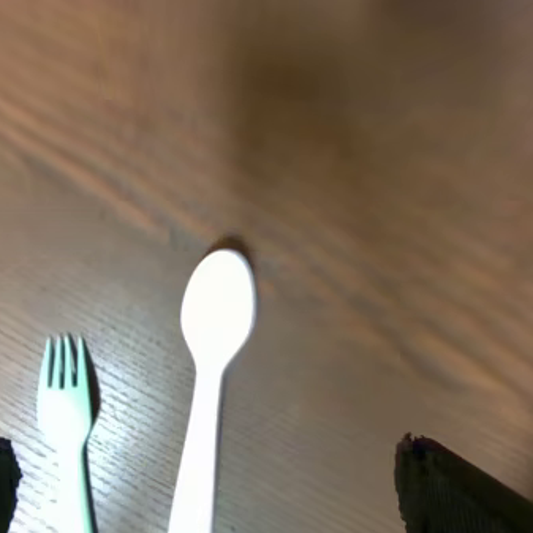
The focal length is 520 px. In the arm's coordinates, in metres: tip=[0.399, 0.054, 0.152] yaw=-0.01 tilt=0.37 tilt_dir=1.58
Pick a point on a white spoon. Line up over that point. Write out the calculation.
White spoon: pixel (217, 312)
Where the gripper would land: (202, 330)
Error right in the picture ≈ 0.007 m
Error up in the picture ≈ 0.008 m
Picture right, in the arm's axes = (cos(yaw), sin(yaw)) = (cos(-0.01), sin(-0.01)) = (1.000, -0.010)
Picture up, in the arm's axes = (-sin(yaw), cos(yaw)) = (0.010, 1.000)
Move = error right * picture right + error up * picture up = 0.007 * (1.000, -0.010) + 0.008 * (0.010, 1.000) = (0.007, 0.008) m
Target = tip + move = (0.399, 0.054) + (0.007, 0.008) = (0.406, 0.062) m
Length of the move = sqrt(0.007^2 + 0.008^2) = 0.011 m
Lined up before moving (within 0.02 m)? 0.011 < 0.02, so yes
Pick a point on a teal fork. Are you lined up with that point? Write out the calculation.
Teal fork: pixel (62, 400)
Where the gripper would land: (202, 330)
Error right in the picture ≈ -0.067 m
Error up in the picture ≈ -0.035 m
Picture right, in the arm's axes = (cos(yaw), sin(yaw)) = (cos(-0.01), sin(-0.01)) = (1.000, -0.010)
Picture up, in the arm's axes = (-sin(yaw), cos(yaw)) = (0.010, 1.000)
Move = error right * picture right + error up * picture up = -0.067 * (1.000, -0.010) + (-0.035) * (0.010, 1.000) = (-0.067, -0.034) m
Target = tip + move = (0.399, 0.054) + (-0.067, -0.034) = (0.332, 0.020) m
Length of the move = sqrt((-0.067)^2 + (-0.034)^2) = 0.075 m
Lined up (within 0.02 m)? 0.075 >= 0.02, so no
